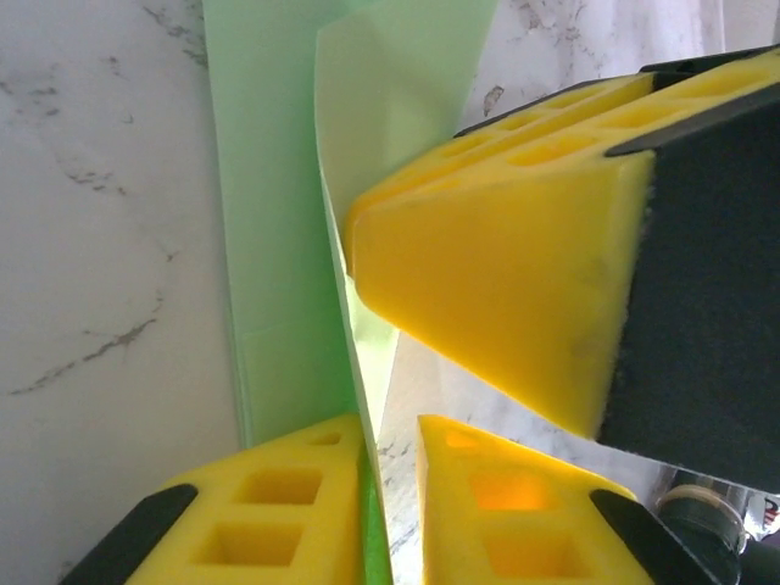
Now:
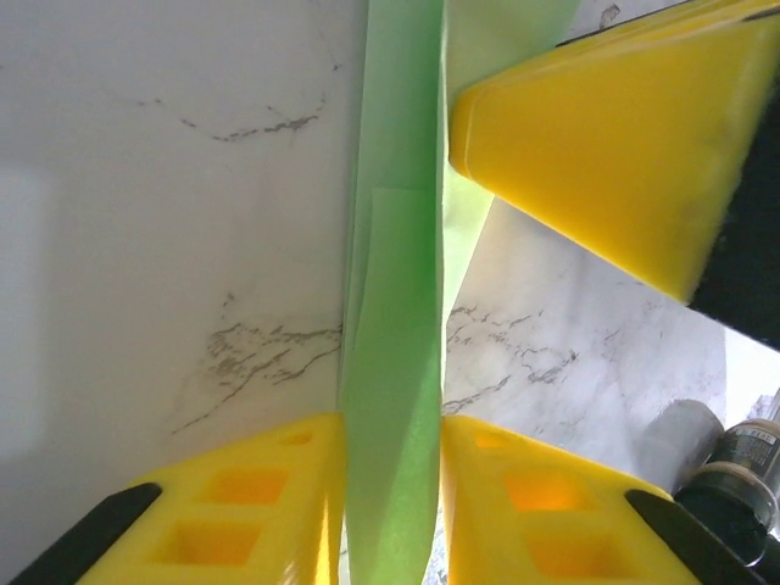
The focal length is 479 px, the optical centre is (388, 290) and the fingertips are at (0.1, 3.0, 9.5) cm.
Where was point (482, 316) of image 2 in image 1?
[403, 448]
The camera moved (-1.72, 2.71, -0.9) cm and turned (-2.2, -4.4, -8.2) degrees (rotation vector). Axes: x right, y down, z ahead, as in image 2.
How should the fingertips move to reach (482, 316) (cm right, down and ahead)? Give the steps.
Match in image 1: (403, 448)
Lens distortion: small
Corrected for the turn = (403, 448) rotated by (2.2, 4.4, 8.2) degrees = (418, 432)
Disparity in y = 432 - 316 = 116 px
Pixels from centre = 432 - 290 = 142 px
Depth = (focal length * move down - pixels from centre * move ahead) / disparity = (479 * 2.71 - 142 * (-0.9)) / 116 = (1298.09 - (-127.8)) / 116 = 1425.89 / 116 = 12.3 cm
Right of the camera = (x - centre x) * depth / focal length = (482 - 388) * 12.3 / 479 = 2.4 cm
Down from the camera = (y - centre y) * depth / focal length = (316 - 290) * 12.3 / 479 = 0.7 cm
Offset = (right, down, depth) - fingertips = (2.4, 0.7, 12.3) - (0.1, 3.0, 9.5) = (2.3, -2.3, 2.8) cm
Between the fingers? no
